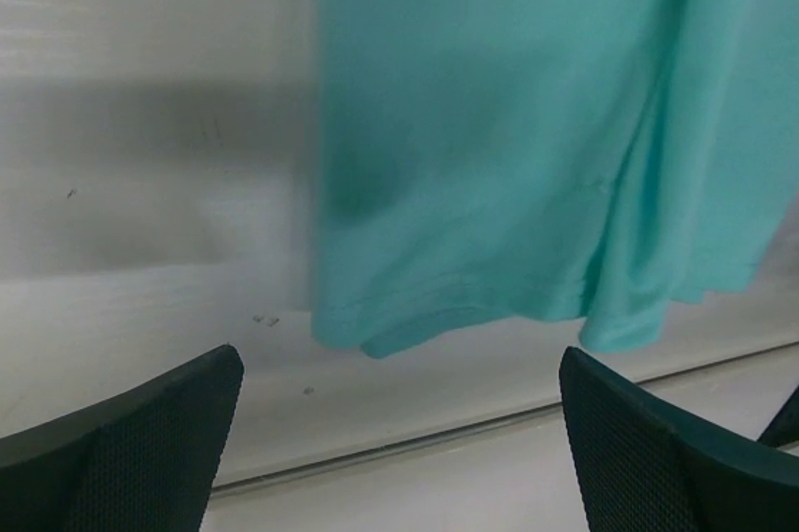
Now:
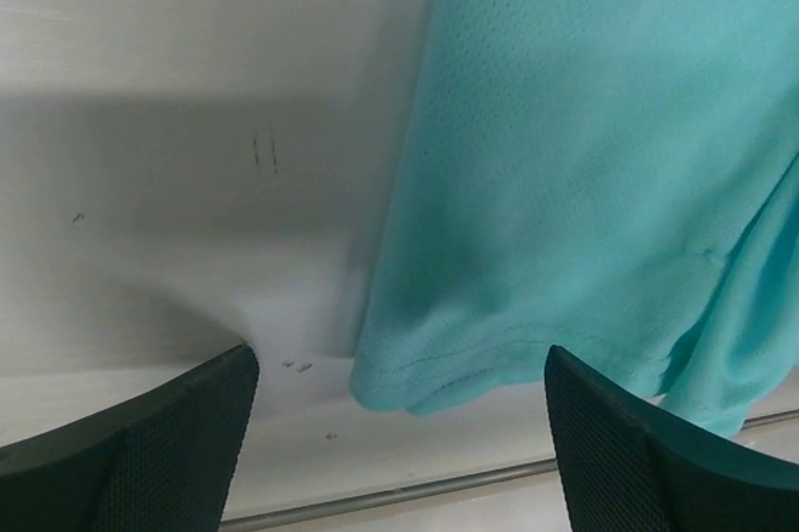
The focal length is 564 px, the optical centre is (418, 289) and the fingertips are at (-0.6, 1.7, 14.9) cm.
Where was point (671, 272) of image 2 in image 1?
[570, 204]
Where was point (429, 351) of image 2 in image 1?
[371, 290]
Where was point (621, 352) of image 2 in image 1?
[543, 280]
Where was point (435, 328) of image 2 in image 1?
[375, 271]
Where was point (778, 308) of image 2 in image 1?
[659, 220]
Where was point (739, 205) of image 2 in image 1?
[614, 139]
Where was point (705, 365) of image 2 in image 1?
[610, 279]
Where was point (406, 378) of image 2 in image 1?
[355, 315]
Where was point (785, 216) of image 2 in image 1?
[650, 144]
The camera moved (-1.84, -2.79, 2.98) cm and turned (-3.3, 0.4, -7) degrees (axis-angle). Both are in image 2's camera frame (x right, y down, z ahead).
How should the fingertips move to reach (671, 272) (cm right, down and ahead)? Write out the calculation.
Match in image 1: (570, 204)
Lens distortion: small
Corrected for the turn = (570, 204) rotated by (3.3, -0.4, 7) degrees = (578, 190)
Disparity in x = 578 - 671 = -93 px
Pixels from centre = 578 - 418 = 160 px
Depth = (focal length × move right - pixels from centre × move ahead) / disparity = (564 × (-1.84) - 160 × 2.98) / (-93) = (-1037.76 - 476.8) / (-93) = -1514.56 / (-93) = 16.3 cm
Right of the camera = (x - centre x) × depth / focal length = (671 - 418) × 16.3 / 564 = 7.3 cm
Down from the camera = (y - centre y) × depth / focal length = (272 - 289) × 16.3 / 564 = -0.5 cm
From the fingertips = (right, down, depth) - fingertips = (7.3, -0.5, 16.3) - (-0.6, 1.7, 14.9) = (7.9, -2.2, 1.4) cm
Is that point where the fingertips would close? no
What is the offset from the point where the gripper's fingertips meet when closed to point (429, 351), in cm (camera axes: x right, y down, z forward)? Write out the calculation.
Match in image 1: (371, 290)
Lens distortion: small
Corrected for the turn = (371, 290) rotated by (3.3, -0.4, 7) degrees = (369, 252)
Disparity in y = 252 - 351 = -99 px
Pixels from centre = 252 - 289 = -37 px
Depth = (focal length × move down - pixels from centre × move ahead) / disparity = (564 × (-2.79) - (-37) × 2.98) / (-99) = (-1573.56 - (-110.26)) / (-99) = -1463.3 / (-99) = 14.8 cm
Right of the camera = (x - centre x) × depth / focal length = (429 - 418) × 14.8 / 564 = 0.3 cm
Down from the camera = (y - centre y) × depth / focal length = (351 - 289) × 14.8 / 564 = 1.6 cm
From the fingertips = (right, down, depth) - fingertips = (0.3, 1.6, 14.8) - (-0.6, 1.7, 14.9) = (0.9, -0.1, -0.1) cm
Is that point where the fingertips would close? yes
